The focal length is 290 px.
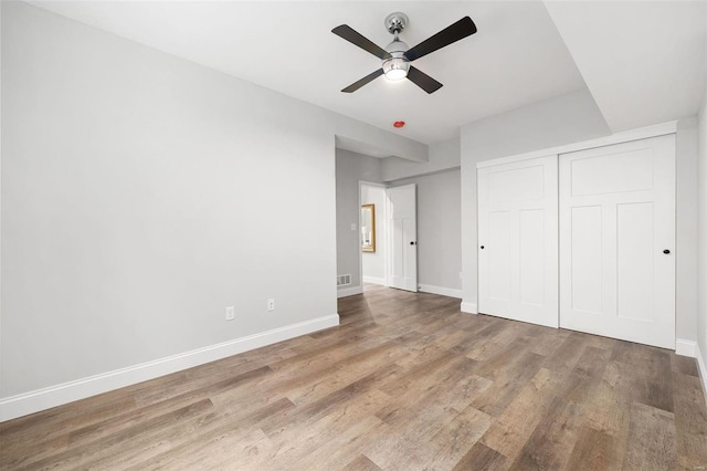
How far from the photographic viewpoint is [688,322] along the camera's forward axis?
2586 millimetres

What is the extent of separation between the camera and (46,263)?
1940mm

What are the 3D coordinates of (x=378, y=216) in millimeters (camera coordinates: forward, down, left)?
(6422, -435, -559)

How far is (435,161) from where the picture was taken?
195 inches

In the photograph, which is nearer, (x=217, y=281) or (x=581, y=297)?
(x=217, y=281)

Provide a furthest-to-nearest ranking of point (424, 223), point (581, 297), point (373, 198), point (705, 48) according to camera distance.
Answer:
point (373, 198)
point (424, 223)
point (581, 297)
point (705, 48)

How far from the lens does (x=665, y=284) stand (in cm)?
271

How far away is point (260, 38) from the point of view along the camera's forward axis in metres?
2.26

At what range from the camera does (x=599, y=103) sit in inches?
90.2

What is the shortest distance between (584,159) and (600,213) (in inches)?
24.5

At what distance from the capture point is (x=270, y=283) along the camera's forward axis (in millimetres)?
3045

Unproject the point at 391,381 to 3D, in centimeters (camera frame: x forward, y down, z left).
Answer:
(221, 113, -30)

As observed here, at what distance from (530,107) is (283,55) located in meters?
2.93

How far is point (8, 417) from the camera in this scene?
5.93 feet

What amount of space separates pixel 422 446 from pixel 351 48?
2.82 metres

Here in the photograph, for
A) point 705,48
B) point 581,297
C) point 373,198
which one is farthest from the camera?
point 373,198

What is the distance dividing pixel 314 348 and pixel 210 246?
1419mm

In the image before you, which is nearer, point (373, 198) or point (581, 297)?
point (581, 297)

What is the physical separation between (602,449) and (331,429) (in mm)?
1456

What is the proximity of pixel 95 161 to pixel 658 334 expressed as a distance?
511 cm

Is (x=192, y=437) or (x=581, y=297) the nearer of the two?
(x=192, y=437)

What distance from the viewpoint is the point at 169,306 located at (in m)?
2.42

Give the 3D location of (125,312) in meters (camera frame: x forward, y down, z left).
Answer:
(2.22, 0.60, 1.77)
